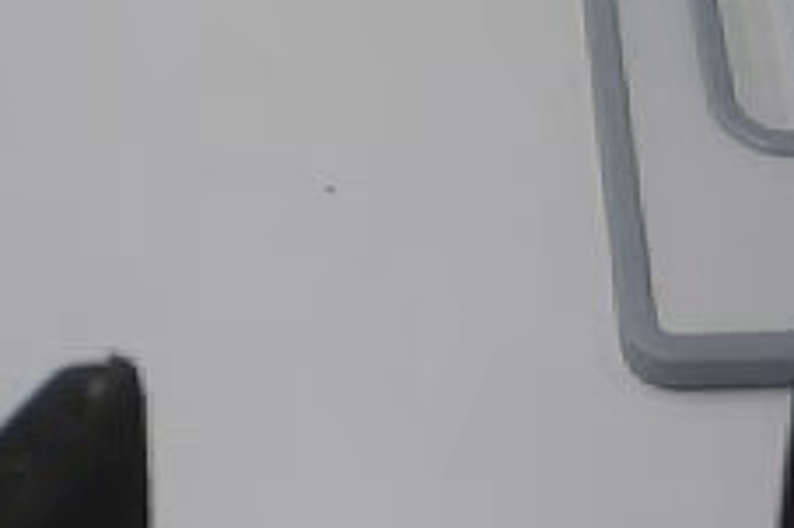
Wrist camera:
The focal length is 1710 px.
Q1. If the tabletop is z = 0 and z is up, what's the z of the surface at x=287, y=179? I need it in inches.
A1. 0.0 inches

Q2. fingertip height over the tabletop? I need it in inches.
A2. 9.1 inches

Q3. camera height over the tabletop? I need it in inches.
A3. 13.5 inches

